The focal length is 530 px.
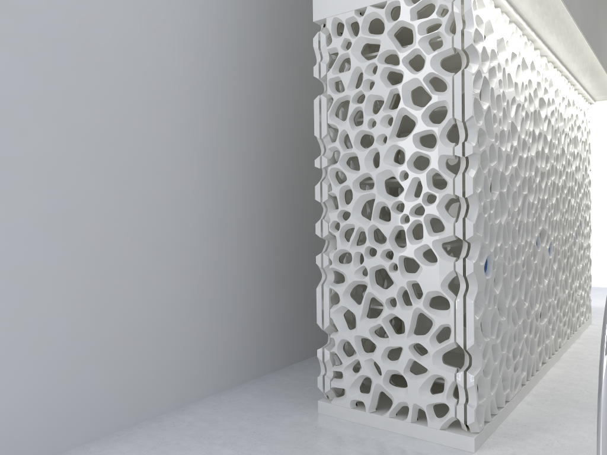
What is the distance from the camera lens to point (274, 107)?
5346 mm

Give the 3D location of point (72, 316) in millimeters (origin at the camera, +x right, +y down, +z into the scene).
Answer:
(-1584, 608, 3607)

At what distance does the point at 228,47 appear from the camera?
4820 mm

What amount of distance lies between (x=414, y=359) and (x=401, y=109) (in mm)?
1771

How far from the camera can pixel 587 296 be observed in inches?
289

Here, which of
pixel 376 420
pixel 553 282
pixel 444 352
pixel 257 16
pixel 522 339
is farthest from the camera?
pixel 553 282

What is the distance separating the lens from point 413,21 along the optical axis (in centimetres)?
365

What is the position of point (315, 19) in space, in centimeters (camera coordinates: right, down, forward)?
(10, -164, 413)

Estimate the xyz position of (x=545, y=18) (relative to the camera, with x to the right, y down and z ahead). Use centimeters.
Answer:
(197, -170, 428)

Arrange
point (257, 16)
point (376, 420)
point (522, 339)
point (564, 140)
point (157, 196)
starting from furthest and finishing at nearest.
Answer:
point (564, 140) > point (257, 16) > point (522, 339) > point (157, 196) > point (376, 420)

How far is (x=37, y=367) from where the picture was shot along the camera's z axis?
3414 millimetres

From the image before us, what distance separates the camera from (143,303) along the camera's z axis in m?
4.07

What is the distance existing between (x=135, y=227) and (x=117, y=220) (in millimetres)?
164

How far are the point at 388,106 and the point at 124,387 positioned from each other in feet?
9.39

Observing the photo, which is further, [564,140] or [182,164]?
[564,140]

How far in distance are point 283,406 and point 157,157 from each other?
7.47ft

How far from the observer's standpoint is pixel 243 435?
12.5 feet

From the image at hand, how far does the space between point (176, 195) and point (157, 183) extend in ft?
0.68

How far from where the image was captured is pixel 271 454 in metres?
3.48

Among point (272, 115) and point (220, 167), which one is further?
point (272, 115)

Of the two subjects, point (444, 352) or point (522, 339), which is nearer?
point (444, 352)

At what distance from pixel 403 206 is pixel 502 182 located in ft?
3.07

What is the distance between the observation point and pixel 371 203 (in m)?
4.71
